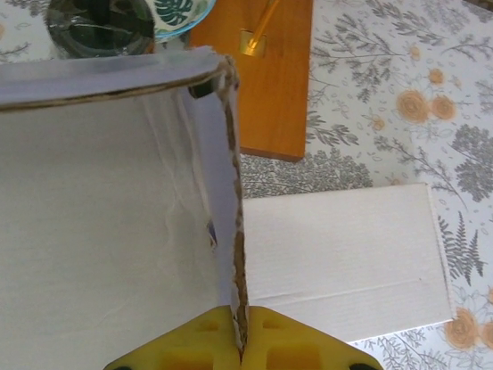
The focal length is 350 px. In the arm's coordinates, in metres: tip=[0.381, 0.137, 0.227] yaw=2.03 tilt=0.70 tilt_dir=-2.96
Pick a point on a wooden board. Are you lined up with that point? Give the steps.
Wooden board: at (274, 86)
Spot straight below the gripper: (181, 292)
Gap right in the image: about 0.081 m
Gap up in the image: about 0.187 m
Image right, in the arm's axes = (cos(yaw), sin(yaw)) = (cos(2.03), sin(2.03)) = (-0.443, 0.896)
Image up, in the arm's axes = (-sin(yaw), cos(yaw)) = (-0.896, -0.443)
Move = gap right * image right + gap up * image up = 0.081 * (-0.443, 0.896) + 0.187 * (-0.896, -0.443) = (-0.203, -0.010) m
Target = tip + move = (0.381, 0.137) + (-0.203, -0.010) = (0.178, 0.127) m
Distance to move = sqrt((-0.203)^2 + (-0.010)^2) = 0.203 m
Lined up (within 0.02 m)? 0.203 >= 0.02, so no
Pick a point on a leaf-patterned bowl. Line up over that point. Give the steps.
Leaf-patterned bowl: at (178, 3)
Spot straight below the gripper: (181, 292)
Gap right in the image: about -0.010 m
Gap up in the image: about 0.266 m
Image right, in the arm's axes = (cos(yaw), sin(yaw)) = (cos(2.03), sin(2.03)) = (-0.443, 0.896)
Image up, in the arm's axes = (-sin(yaw), cos(yaw)) = (-0.896, -0.443)
Move = gap right * image right + gap up * image up = -0.010 * (-0.443, 0.896) + 0.266 * (-0.896, -0.443) = (-0.234, -0.127) m
Target = tip + move = (0.381, 0.137) + (-0.234, -0.127) = (0.147, 0.010) m
Distance to move = sqrt((-0.234)^2 + (-0.127)^2) = 0.266 m
Lined up to begin with (within 0.02 m)? 0.266 >= 0.02, so no
